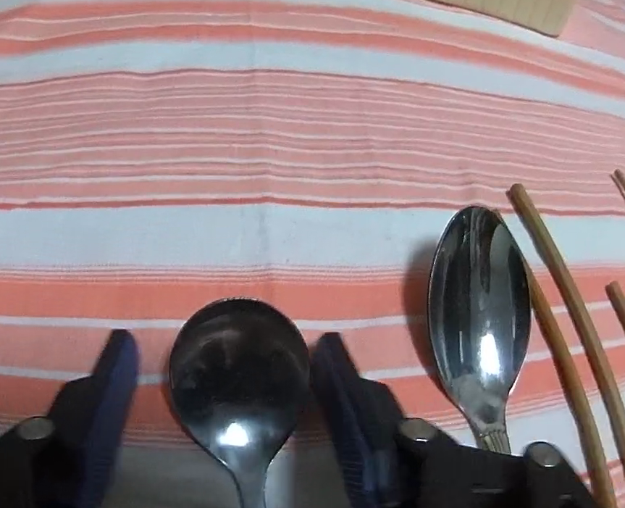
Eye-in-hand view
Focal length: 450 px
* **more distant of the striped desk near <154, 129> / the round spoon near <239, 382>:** the striped desk
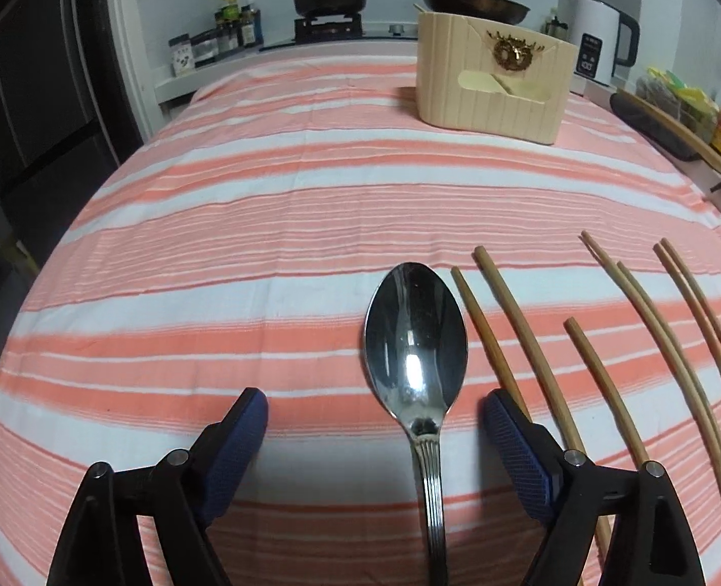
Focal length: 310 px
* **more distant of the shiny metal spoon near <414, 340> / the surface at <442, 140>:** the surface at <442, 140>
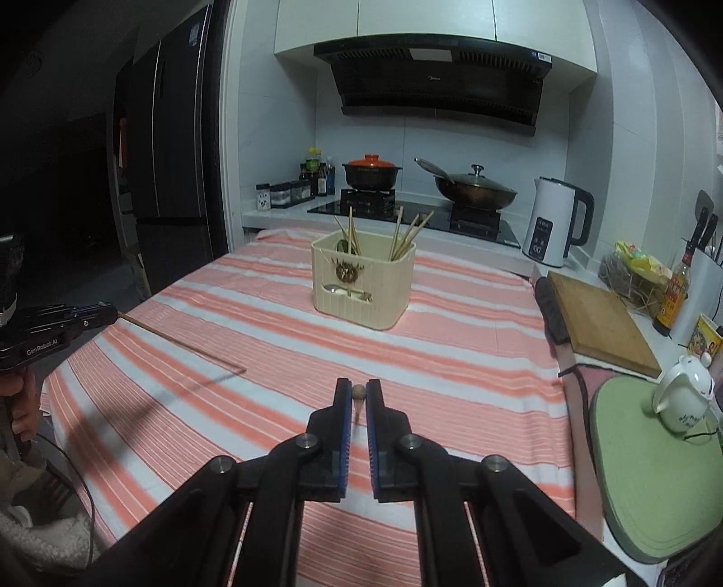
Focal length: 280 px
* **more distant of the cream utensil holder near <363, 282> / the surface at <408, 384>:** the cream utensil holder near <363, 282>
